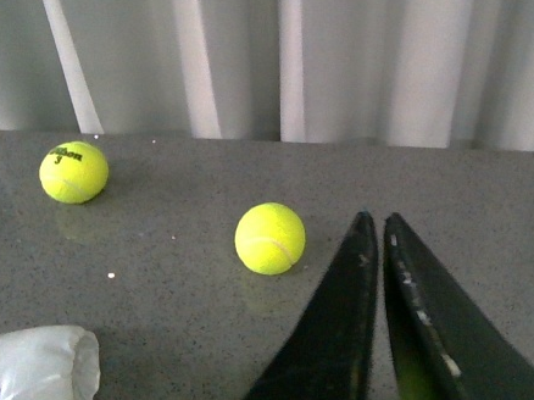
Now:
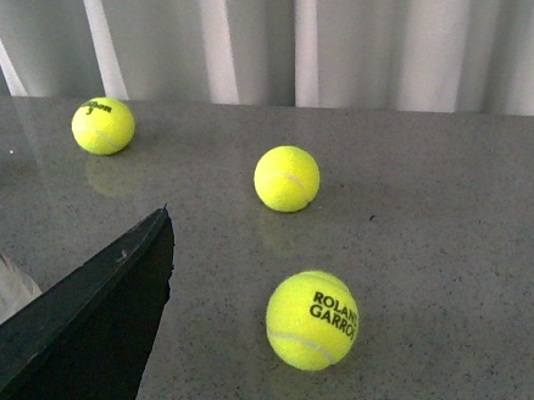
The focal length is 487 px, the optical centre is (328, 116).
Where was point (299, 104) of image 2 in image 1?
[284, 137]
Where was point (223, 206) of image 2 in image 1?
[202, 266]
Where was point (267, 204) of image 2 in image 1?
[249, 267]
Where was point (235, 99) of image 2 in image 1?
[217, 131]
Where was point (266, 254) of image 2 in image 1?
[247, 326]
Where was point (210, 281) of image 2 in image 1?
[186, 362]
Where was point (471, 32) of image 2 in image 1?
[465, 67]
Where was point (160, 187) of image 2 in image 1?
[135, 242]
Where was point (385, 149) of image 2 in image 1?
[375, 193]
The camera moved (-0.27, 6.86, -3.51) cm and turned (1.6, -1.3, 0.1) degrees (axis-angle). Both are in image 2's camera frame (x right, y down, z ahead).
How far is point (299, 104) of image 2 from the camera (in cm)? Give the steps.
In image 1: (284, 137)
Lens distortion: small
Corrected for the turn = (284, 137) rotated by (-1.6, 1.3, -0.1) degrees = (295, 151)
Disparity in y = 151 - 104 = 47 px
Pixels from centre = 151 - 116 = 35 px
Depth = (focal length × move down - pixels from centre × move ahead) / disparity = (487 × 6.86 - 35 × (-3.51)) / 47 = (3340.82 - (-122.85)) / 47 = 3463.67 / 47 = 73.7 cm
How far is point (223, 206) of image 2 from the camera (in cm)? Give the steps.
In image 1: (202, 266)
Lens distortion: small
Corrected for the turn = (202, 266) rotated by (-1.6, 1.3, -0.1) degrees = (213, 280)
Disparity in y = 280 - 206 = 74 px
Pixels from centre = 280 - 116 = 164 px
Depth = (focal length × move down - pixels from centre × move ahead) / disparity = (487 × 6.86 - 164 × (-3.51)) / 74 = (3340.82 - (-575.64)) / 74 = 3916.46 / 74 = 52.9 cm
